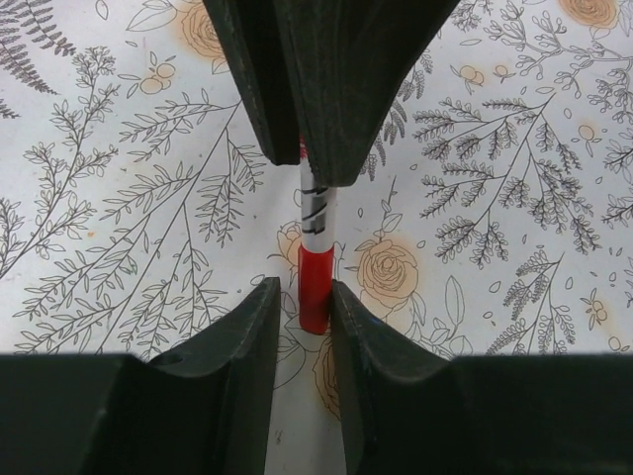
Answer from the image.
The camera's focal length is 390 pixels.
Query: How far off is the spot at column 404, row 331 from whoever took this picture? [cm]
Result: 15.5 centimetres
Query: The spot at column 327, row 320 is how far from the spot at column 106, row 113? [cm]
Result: 12.9 centimetres
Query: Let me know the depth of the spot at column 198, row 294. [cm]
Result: 14.9 centimetres
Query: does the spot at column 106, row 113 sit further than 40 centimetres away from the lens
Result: no
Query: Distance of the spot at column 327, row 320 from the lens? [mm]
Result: 147 millimetres
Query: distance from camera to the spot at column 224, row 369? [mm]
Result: 65 millimetres
